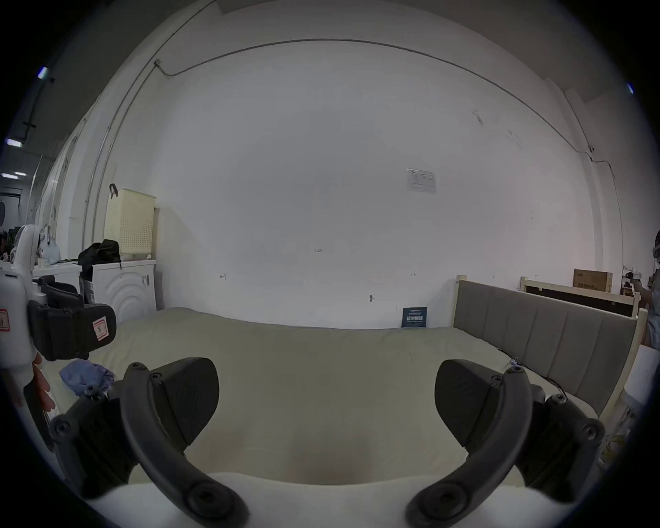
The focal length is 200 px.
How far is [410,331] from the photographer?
105.9 cm

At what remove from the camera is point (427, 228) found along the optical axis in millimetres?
1158

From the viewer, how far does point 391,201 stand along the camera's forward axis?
1.153m

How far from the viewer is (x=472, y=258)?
116.2cm

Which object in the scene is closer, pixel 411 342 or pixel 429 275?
pixel 411 342

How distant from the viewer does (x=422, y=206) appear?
1.154 m

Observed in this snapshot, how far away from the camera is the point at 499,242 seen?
115.6cm

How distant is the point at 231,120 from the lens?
1.105 metres

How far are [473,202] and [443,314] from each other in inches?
33.36

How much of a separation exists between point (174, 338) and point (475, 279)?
1882 millimetres

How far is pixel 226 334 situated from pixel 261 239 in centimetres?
60.0

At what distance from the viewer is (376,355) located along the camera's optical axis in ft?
2.524

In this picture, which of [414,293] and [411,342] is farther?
[414,293]

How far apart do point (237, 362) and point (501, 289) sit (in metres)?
1.209

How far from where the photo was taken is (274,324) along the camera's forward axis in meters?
1.129

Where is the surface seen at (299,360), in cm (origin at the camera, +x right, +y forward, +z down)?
(-12.2, 71.1, 38.2)

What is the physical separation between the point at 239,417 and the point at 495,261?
5.781ft

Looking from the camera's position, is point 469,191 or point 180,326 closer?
point 180,326

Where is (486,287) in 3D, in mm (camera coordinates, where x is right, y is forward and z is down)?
(828, 817, 123)

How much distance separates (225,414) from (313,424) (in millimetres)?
233

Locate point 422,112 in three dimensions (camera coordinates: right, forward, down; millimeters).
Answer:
(727, 1122, -1199)
